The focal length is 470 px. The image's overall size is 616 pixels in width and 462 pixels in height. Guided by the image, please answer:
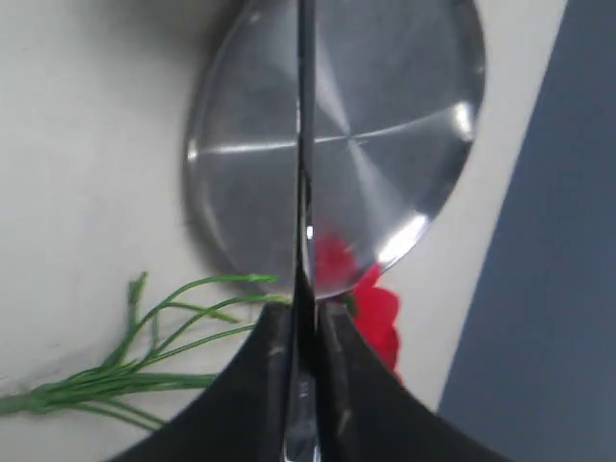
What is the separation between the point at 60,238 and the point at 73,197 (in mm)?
24

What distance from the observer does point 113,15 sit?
234mm

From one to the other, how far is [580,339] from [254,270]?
37.9 centimetres

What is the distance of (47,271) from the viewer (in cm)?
26.0

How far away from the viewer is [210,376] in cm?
35.3

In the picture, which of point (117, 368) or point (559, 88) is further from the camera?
point (559, 88)

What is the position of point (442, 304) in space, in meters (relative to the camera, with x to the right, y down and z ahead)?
(0.144, 0.099, 0.506)

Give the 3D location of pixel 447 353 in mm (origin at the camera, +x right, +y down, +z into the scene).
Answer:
(162, 164, 552)

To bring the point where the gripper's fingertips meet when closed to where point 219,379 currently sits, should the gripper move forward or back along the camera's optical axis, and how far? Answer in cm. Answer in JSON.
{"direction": "back", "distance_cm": 4.0}

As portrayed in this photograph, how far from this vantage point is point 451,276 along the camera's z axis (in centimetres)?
49.7

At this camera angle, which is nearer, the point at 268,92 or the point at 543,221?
the point at 268,92

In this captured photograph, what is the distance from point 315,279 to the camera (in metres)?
0.370

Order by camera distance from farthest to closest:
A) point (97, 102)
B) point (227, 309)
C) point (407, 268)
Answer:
1. point (407, 268)
2. point (227, 309)
3. point (97, 102)

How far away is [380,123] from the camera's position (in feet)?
1.163

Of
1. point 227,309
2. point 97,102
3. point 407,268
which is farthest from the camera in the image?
point 407,268

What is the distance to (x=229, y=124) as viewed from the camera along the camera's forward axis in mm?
284

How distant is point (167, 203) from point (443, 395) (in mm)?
465

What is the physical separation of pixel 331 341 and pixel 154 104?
0.680ft

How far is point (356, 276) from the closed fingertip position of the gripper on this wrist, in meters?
0.274

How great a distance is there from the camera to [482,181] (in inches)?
18.26

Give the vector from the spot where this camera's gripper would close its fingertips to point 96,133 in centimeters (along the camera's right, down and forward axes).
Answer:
(-10.9, -7.3, 12.9)

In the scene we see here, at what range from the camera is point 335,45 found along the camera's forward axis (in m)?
0.308

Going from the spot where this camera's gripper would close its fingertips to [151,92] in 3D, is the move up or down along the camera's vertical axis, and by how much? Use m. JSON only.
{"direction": "up", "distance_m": 0.096}

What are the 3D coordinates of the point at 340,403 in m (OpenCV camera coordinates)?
(0.005, 0.030, 0.074)

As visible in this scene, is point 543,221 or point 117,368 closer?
point 117,368

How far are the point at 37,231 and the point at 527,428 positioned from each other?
555 mm

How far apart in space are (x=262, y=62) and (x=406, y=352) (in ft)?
1.145
